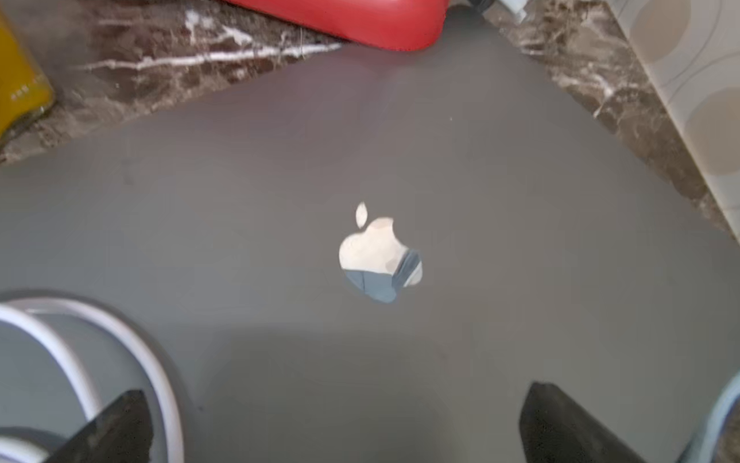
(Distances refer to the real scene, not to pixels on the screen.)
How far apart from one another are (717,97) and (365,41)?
10.60 inches

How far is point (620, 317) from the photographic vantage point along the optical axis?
0.548ft

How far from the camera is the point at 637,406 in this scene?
152 millimetres

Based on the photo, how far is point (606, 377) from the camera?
15.5 centimetres

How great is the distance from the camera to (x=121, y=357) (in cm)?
12.1

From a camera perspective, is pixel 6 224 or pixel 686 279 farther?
pixel 686 279

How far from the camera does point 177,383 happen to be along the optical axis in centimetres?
12.1

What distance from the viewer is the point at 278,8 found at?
200 mm

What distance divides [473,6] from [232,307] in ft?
0.73

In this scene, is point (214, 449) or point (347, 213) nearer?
point (214, 449)

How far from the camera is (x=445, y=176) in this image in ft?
0.59

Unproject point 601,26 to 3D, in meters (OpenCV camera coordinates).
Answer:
(0.169, -0.141, 0.284)

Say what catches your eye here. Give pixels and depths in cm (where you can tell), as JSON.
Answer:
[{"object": "dark grey laptop", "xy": [327, 143], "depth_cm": 17.3}, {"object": "white charger cable", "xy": [170, 441]}]

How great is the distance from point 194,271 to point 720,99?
14.42 inches

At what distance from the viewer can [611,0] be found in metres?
0.39

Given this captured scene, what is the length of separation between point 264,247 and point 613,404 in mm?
135

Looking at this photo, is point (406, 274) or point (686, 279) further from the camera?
point (686, 279)

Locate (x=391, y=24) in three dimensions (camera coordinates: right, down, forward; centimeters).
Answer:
(1.1, -10.2, 19.5)
